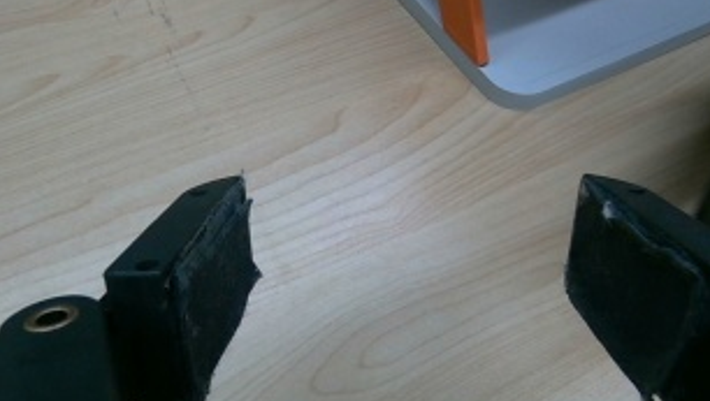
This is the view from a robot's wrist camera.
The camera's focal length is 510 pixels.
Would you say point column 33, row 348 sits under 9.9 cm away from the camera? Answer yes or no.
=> Yes
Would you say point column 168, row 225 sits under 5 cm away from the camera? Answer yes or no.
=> No
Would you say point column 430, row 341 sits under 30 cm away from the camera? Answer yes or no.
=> Yes
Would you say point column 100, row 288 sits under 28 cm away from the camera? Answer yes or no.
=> Yes
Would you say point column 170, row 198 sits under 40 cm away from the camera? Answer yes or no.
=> Yes
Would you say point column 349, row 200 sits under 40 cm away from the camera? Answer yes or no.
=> Yes
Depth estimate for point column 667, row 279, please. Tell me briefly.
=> From the viewpoint of this photo, point column 667, row 279 is 7.5 cm away.
